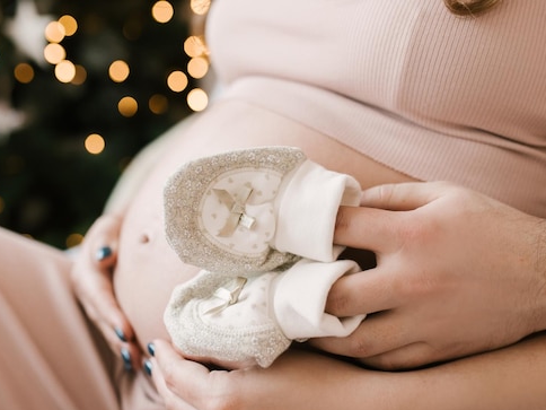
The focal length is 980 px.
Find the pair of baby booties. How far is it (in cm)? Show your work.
Position in the image: (256, 253)
Opposite edges: (236, 366), (274, 147)
Apparent span = sqrt((274 - 236)^2 + (366 - 147)^2) = 222 px
Actual span: about 12.6 cm
Depth = focal length * actual span / apparent span = 980 * 12.6 / 222 = 55.6 cm
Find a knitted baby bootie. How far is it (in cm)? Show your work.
Position in the image: (256, 313)
Opposite edges: (168, 329), (358, 270)
Apparent span = sqrt((358 - 168)^2 + (329 - 270)^2) = 199 px
Actual span: about 11.2 cm
Depth = focal length * actual span / apparent span = 980 * 11.2 / 199 = 55.2 cm
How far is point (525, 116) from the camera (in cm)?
61.7
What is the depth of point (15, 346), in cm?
67.8
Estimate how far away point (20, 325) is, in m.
0.683
